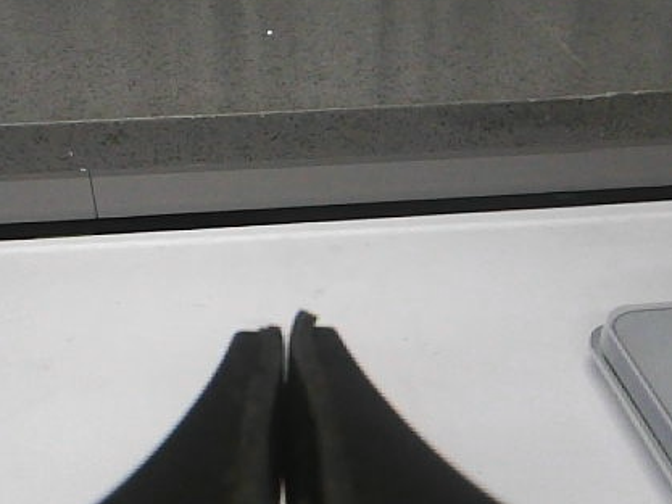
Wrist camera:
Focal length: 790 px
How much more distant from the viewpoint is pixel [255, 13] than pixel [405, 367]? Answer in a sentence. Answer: The extra depth of pixel [255, 13] over pixel [405, 367] is 23.2 centimetres.
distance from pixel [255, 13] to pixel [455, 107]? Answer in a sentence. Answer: The distance of pixel [255, 13] from pixel [455, 107] is about 24.9 centimetres.
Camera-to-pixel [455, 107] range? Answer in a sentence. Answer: The image puts pixel [455, 107] at a depth of 56.0 centimetres.
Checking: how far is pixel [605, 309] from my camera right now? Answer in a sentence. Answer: The camera sees pixel [605, 309] at a depth of 52.8 centimetres.
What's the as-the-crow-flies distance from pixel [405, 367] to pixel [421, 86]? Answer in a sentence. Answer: Pixel [421, 86] lies at a distance from pixel [405, 367] of about 21.9 centimetres.
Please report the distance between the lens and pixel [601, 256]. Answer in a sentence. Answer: Measured from the camera, pixel [601, 256] is 57.6 centimetres away.
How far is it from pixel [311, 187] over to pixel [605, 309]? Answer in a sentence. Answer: Going straight from pixel [311, 187] to pixel [605, 309] covers 21.9 centimetres.
